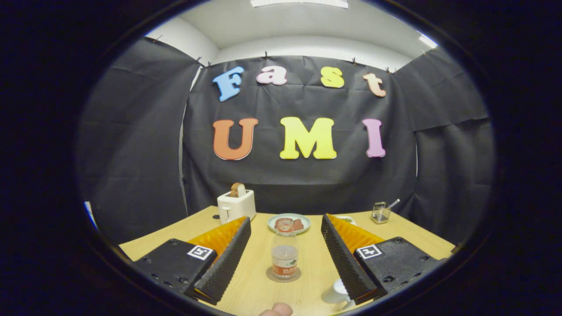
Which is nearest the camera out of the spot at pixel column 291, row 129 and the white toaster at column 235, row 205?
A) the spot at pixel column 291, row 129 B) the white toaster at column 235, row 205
B

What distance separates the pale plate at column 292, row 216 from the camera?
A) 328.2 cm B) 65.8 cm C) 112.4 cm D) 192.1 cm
B

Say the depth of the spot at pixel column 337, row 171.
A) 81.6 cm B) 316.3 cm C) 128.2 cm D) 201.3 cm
A

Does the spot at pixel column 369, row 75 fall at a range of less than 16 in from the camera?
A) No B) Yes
A

